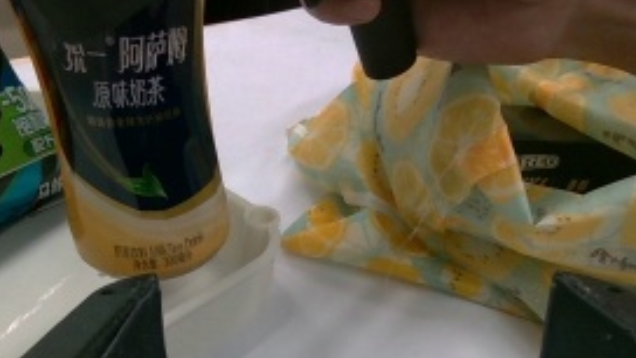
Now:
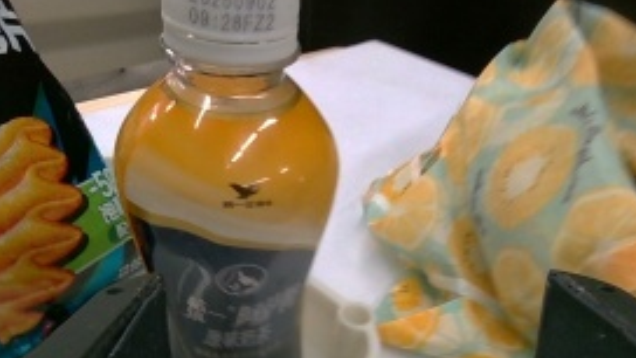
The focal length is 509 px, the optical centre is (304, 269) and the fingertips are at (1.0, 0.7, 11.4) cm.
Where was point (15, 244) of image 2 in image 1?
out of view
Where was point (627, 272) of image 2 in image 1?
[477, 162]
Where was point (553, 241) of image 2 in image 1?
[428, 147]
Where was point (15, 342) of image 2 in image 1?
out of view
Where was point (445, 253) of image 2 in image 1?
[353, 170]
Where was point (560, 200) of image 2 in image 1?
[435, 108]
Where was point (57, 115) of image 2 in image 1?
out of view
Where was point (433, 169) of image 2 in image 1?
[344, 94]
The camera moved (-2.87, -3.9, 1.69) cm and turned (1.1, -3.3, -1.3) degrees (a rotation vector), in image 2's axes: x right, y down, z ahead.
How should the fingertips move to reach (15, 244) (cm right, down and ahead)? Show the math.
Match in image 1: out of view, so can't triangulate
Depth by eye ≈ 18.9 cm
Right of the camera = (x − centre x) × depth / focal length = (15 − 304) × 18.9 / 509 = -10.7 cm
Down from the camera = (y − centre y) × depth / focal length = (244 − 269) × 18.9 / 509 = -0.9 cm
Offset = (right, down, depth) − fingertips = (-10.7, -0.9, 18.9) − (1.0, 0.7, 11.4) = (-11.7, -1.6, 7.5) cm
Is that point where the fingertips would close? no
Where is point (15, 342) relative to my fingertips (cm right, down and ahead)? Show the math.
Match in image 1: out of view, so can't triangulate
Depth by eye ≈ 20.7 cm
Right of the camera ≈ -11.9 cm
Down from the camera ≈ 3.0 cm
Offset = (right, down, depth) − fingertips = (-11.9, 3.0, 20.7) − (1.0, 0.7, 11.4) = (-12.9, 2.3, 9.3) cm
Is that point where the fingertips would close? no
